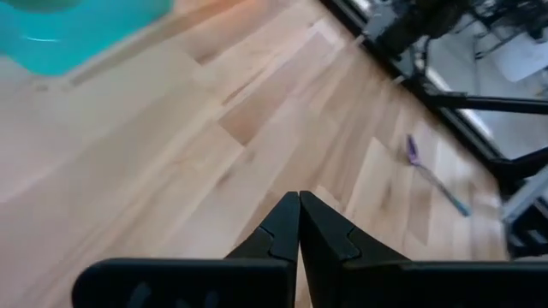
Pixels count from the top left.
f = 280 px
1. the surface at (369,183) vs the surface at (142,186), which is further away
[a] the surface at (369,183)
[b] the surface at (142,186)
a
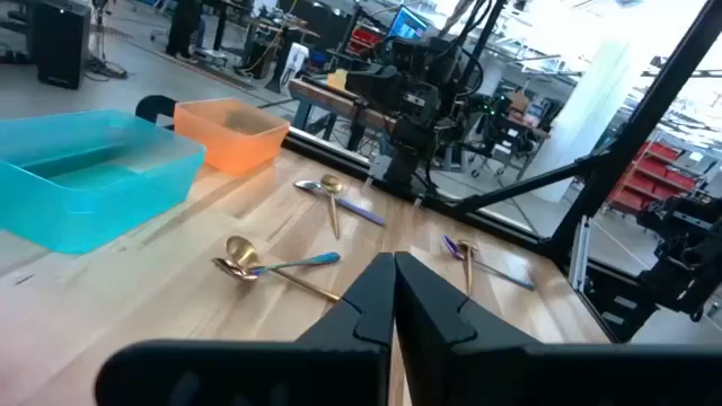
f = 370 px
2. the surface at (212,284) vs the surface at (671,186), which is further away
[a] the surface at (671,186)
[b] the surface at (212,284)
a
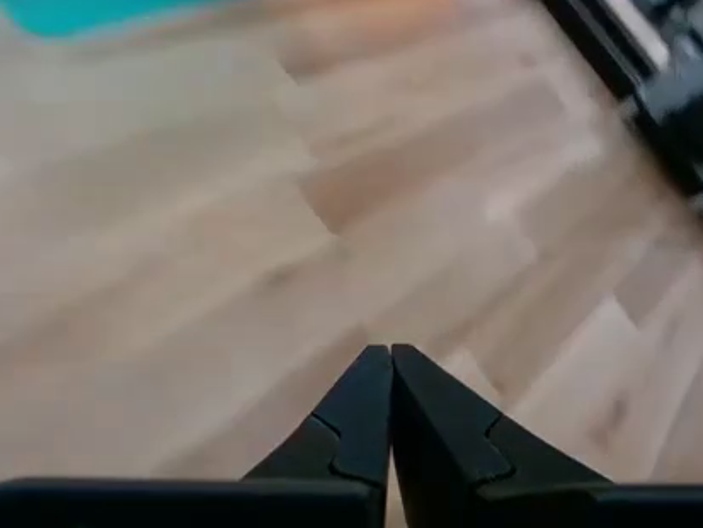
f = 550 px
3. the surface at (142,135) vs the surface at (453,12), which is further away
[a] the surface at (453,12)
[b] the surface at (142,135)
a
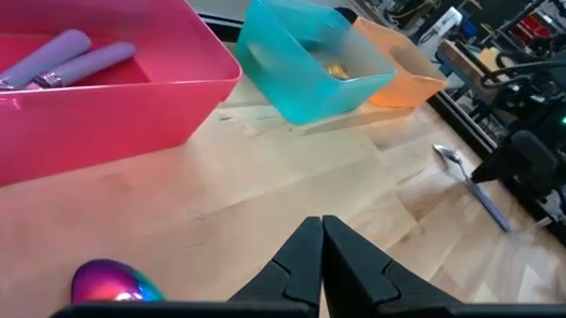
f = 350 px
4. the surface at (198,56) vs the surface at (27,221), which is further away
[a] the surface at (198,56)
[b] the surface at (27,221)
a
